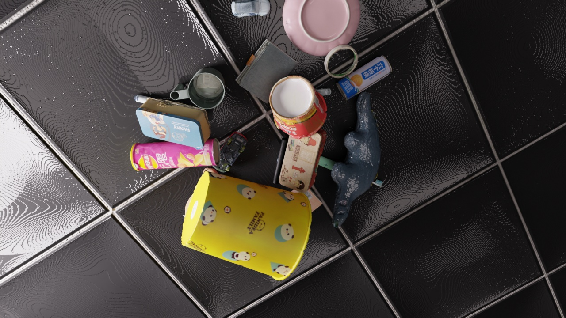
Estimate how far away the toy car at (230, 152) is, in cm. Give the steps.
Edges: (242, 134), (216, 170)
Real size ≈ 11.5 cm
Size in the image = √((242 - 216)² + (170 - 134)²) = 44 px
Focal length ≈ 410 px
Depth = focal length × real size / size in the image = 410 × 11.5 / 44 = 107.2 cm
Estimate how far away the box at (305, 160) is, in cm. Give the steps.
Edges: (321, 129), (303, 192)
Real size ≈ 17.4 cm
Size in the image = √((321 - 303)² + (192 - 129)²) = 66 px
Depth = focal length × real size / size in the image = 410 × 17.4 / 66 = 108.1 cm
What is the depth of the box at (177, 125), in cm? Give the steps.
Edges: (135, 113), (210, 131)
Real size ≈ 18.5 cm
Size in the image = √((210 - 135)² + (131 - 113)²) = 77 px
Depth = focal length × real size / size in the image = 410 × 18.5 / 77 = 98.5 cm
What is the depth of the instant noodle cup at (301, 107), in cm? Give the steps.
Edges: (297, 75), (297, 138)
Real size ≈ 15.2 cm
Size in the image = 138 - 75 = 63 px
Depth = focal length × real size / size in the image = 410 × 15.2 / 63 = 98.9 cm
